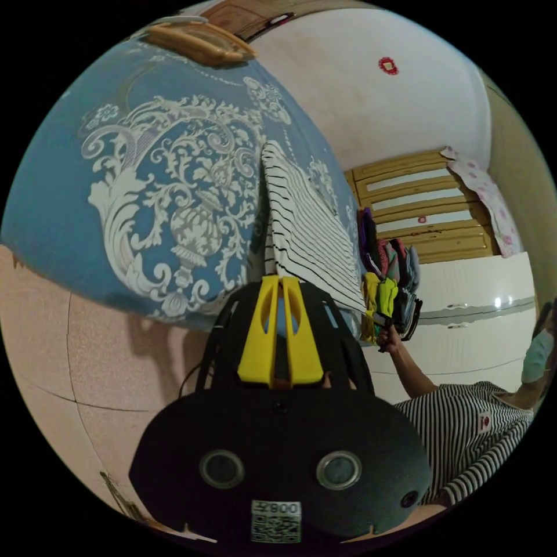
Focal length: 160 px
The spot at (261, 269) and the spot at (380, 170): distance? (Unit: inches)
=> 136.2 inches
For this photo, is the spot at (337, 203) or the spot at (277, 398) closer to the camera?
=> the spot at (277, 398)
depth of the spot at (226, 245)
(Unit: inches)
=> 10.6 inches
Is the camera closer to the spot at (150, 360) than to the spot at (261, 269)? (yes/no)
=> no
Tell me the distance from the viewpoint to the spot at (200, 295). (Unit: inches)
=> 8.8 inches
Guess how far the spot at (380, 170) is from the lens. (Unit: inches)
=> 90.2 inches
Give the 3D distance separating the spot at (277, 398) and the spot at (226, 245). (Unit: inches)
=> 10.3 inches
